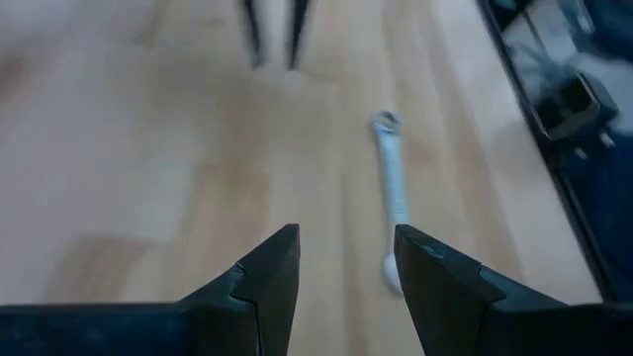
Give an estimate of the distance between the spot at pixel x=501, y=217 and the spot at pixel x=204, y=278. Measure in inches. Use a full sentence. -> The distance separating the spot at pixel x=501, y=217 and the spot at pixel x=204, y=278 is roughly 7.9 in.
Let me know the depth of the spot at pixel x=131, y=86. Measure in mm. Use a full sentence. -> The estimated depth of the spot at pixel x=131, y=86 from the camera is 186 mm.
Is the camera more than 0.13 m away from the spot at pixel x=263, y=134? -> Yep.
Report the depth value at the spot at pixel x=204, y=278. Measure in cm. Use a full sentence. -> From where the picture was taken, the spot at pixel x=204, y=278 is about 14.8 cm away.
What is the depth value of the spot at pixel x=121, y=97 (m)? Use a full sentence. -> In this image, the depth of the spot at pixel x=121, y=97 is roughly 0.181 m.
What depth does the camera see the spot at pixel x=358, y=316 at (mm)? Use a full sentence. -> In this image, the depth of the spot at pixel x=358, y=316 is roughly 161 mm.
